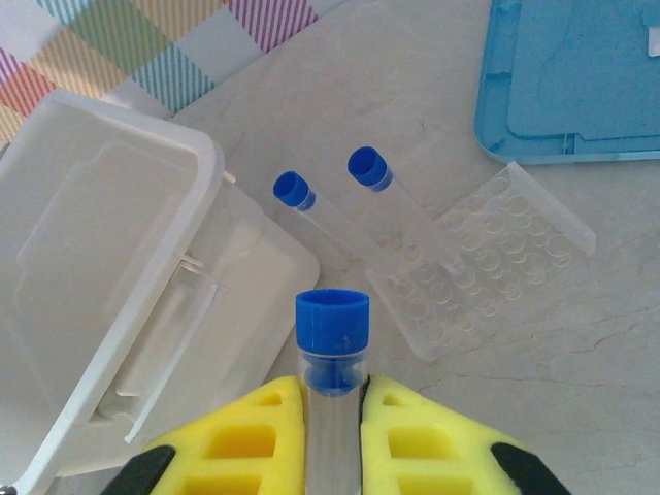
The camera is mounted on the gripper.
(1) Let me check the distance from the blue-capped tube at column 331, row 315 to the blue cap at column 369, row 169. In meters, please. Tell me briefly.
Solution: roughly 0.11 m
(2) Which has more distance from the camera: the blue-capped tube at column 331, row 315 or the blue cap at column 369, row 169? Tell me briefly.
Solution: The blue cap is more distant.
